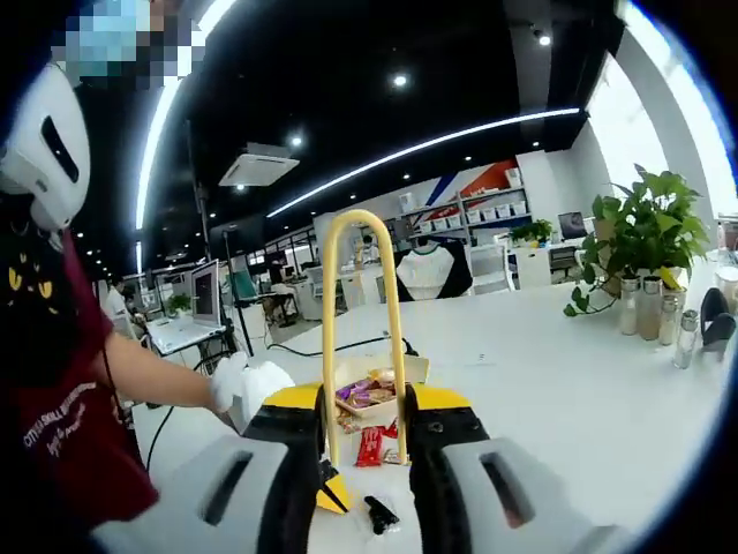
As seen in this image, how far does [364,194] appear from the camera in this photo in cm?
551.9

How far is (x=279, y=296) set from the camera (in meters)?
4.532

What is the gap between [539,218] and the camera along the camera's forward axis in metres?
3.657

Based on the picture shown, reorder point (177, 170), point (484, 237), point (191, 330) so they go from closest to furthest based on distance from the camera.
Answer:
point (191, 330) → point (177, 170) → point (484, 237)

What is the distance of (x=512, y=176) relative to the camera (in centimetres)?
385.0

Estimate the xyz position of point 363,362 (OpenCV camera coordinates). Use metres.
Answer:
(-0.004, 0.197, 0.521)

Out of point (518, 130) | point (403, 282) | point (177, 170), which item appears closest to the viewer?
point (403, 282)

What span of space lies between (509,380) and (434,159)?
16.728 feet

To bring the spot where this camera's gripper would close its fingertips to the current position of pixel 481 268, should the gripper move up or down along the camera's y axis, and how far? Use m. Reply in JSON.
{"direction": "up", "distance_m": 0.126}

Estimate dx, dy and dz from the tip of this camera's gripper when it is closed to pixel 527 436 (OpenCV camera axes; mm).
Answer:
(196, 151, 79)

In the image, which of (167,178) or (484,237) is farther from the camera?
(484,237)

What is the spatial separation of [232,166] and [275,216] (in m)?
2.627

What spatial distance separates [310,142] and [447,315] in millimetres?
3408

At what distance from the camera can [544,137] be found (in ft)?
10.591

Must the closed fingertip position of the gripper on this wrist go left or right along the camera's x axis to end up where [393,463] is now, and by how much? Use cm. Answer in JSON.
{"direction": "right", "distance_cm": 2.4}

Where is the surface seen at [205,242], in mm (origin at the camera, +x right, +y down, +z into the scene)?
(-667, -135, 850)

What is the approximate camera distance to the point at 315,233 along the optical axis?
5.329 meters

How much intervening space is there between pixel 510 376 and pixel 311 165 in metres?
4.382

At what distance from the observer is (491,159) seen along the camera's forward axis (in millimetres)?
4129

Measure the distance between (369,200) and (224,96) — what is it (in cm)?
430.2

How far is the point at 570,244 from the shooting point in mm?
1922

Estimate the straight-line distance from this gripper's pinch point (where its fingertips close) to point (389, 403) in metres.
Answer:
0.256

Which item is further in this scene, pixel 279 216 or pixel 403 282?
pixel 279 216

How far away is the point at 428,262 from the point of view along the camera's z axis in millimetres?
1232

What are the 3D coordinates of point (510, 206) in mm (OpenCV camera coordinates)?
(2788, -1336, 3956)

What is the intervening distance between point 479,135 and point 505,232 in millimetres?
1924

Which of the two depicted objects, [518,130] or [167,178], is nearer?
[167,178]
